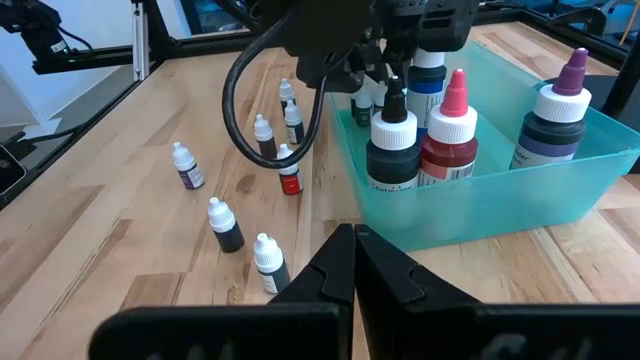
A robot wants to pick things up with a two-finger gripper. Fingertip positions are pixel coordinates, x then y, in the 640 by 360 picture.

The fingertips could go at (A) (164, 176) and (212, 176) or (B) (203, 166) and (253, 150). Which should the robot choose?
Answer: A

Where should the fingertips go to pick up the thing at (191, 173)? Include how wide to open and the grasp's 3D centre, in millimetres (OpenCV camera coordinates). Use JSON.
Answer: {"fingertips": [[173, 174], [207, 173]], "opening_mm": 35, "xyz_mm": [-130, -8, 316]}

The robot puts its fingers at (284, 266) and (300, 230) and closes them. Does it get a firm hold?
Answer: No

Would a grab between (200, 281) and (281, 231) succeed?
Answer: No

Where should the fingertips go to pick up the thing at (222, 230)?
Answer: [[203, 245], [252, 223]]

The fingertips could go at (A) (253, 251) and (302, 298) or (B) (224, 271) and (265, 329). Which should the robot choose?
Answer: A

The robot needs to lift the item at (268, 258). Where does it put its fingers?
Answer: [[246, 285], [302, 264]]

